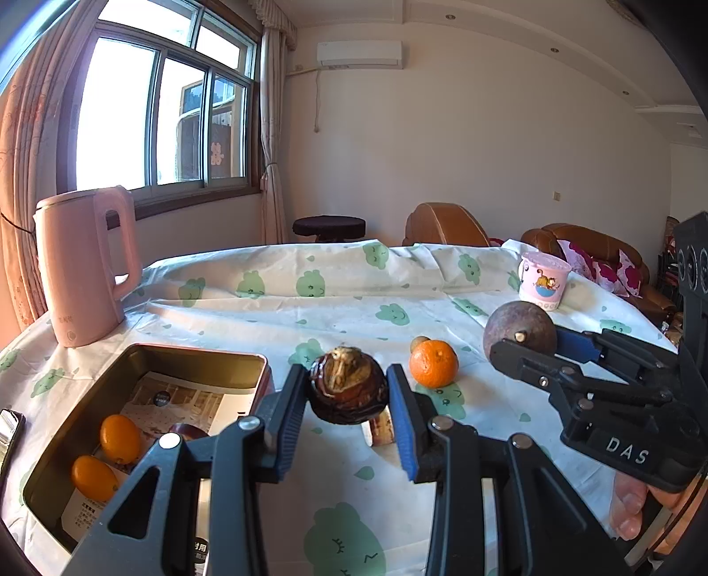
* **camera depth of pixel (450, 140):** 2.04 m
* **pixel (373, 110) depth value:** 2.03 m
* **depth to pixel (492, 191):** 2.17 m
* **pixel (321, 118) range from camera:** 2.12 m
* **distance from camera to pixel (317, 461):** 0.17 m
